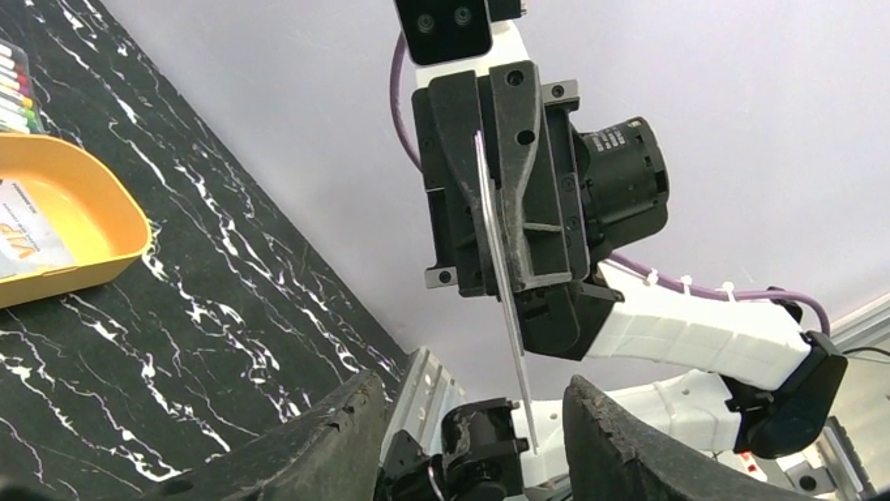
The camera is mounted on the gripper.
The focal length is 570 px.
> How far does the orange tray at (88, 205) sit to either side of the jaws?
About 291 millimetres left, I think.
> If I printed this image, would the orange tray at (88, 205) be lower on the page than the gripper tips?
No.
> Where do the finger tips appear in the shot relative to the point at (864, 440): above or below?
The finger tips appear above the point at (864, 440) in the shot.
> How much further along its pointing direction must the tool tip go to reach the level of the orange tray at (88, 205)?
250 millimetres or so.
